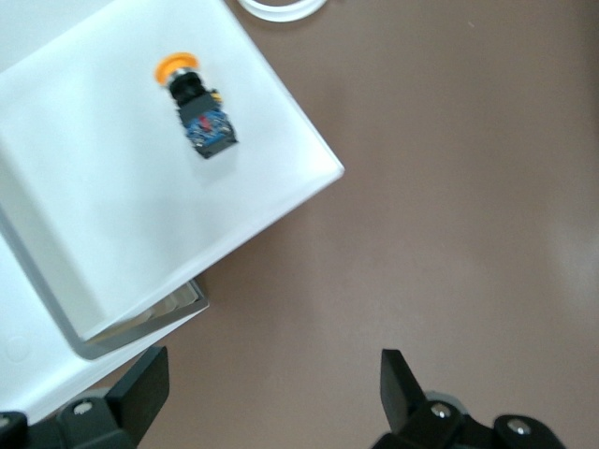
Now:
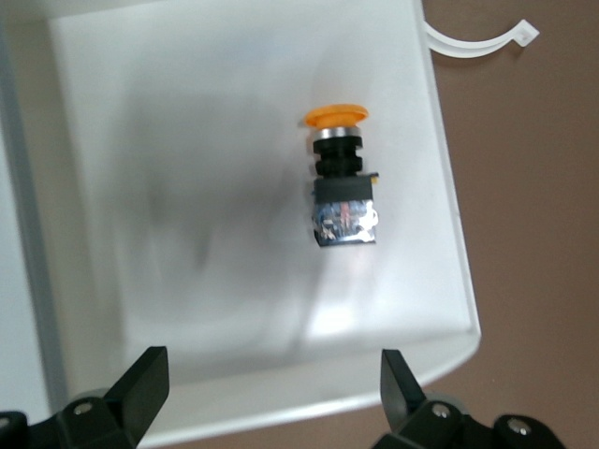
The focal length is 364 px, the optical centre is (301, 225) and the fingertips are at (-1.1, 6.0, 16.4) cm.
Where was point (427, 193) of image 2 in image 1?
[266, 95]
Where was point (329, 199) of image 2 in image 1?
[189, 117]
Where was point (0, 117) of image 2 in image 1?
out of view
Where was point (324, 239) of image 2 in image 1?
[202, 148]
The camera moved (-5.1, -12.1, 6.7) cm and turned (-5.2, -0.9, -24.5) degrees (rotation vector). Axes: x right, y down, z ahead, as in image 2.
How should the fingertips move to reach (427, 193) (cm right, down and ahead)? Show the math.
Same point in image 1: (266, 95)
Lens distortion: small
Without the rotation = (266, 95) rotated by (5.2, 0.9, 24.5) degrees = (337, 56)
Disparity in y = 56 − 193 = -137 px
Pixels from centre = 56 − 225 = -169 px
Depth = (focal length × move down − pixels from centre × move ahead) ÷ disparity = (364 × (-12.1) − (-169) × 6.7) ÷ (-137) = (-4404.4 − (-1132.3)) ÷ (-137) = -3272.1 ÷ (-137) = 23.9 cm
Right of the camera = (x − centre x) × depth ÷ focal length = (427 − 301) × 23.9 ÷ 364 = 8.3 cm
Down from the camera = (y − centre y) × depth ÷ focal length = (193 − 225) × 23.9 ÷ 364 = -2.1 cm
From the fingertips = (right, down, depth) − fingertips = (8.3, -2.1, 23.9) − (-1.1, 6.0, 16.4) = (9.4, -8.1, 7.5) cm
If I closed now, would that point be between the fingertips? no
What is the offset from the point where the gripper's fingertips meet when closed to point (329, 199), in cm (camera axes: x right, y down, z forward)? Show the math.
Same point in image 1: (189, 117)
Lens distortion: small
Without the rotation = (189, 117) rotated by (5.2, 0.9, 24.5) degrees = (255, 44)
Disparity in y = 44 − 199 = -155 px
Pixels from centre = 44 − 225 = -181 px
Depth = (focal length × move down − pixels from centre × move ahead) ÷ disparity = (364 × (-12.1) − (-181) × 6.7) ÷ (-155) = (-4404.4 − (-1212.7)) ÷ (-155) = -3191.7 ÷ (-155) = 20.6 cm
Right of the camera = (x − centre x) × depth ÷ focal length = (329 − 301) × 20.6 ÷ 364 = 1.6 cm
Down from the camera = (y − centre y) × depth ÷ focal length = (199 − 225) × 20.6 ÷ 364 = -1.5 cm
From the fingertips = (right, down, depth) − fingertips = (1.6, -1.5, 20.6) − (-1.1, 6.0, 16.4) = (2.7, -7.5, 4.2) cm
If I closed now, would that point be between the fingertips? no
